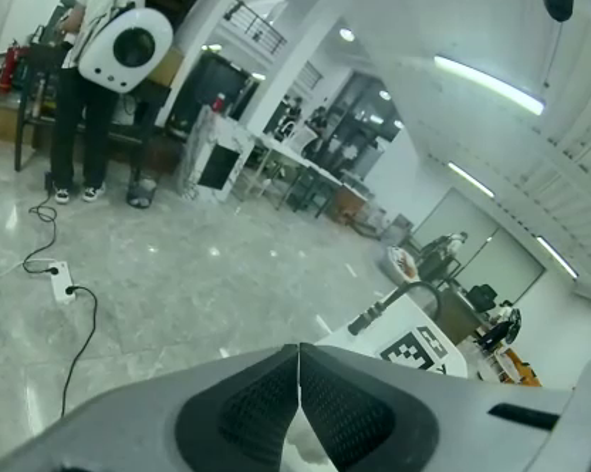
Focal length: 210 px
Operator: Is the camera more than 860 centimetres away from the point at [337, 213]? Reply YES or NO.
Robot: NO
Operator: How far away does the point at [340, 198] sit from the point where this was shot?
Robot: 426 centimetres
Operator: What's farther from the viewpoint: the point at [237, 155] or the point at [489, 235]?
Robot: The point at [489, 235]
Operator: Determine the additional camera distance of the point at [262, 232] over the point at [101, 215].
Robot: 112 centimetres
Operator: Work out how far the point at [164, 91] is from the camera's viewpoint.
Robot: 118 centimetres
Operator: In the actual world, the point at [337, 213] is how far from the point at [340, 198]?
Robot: 37 centimetres
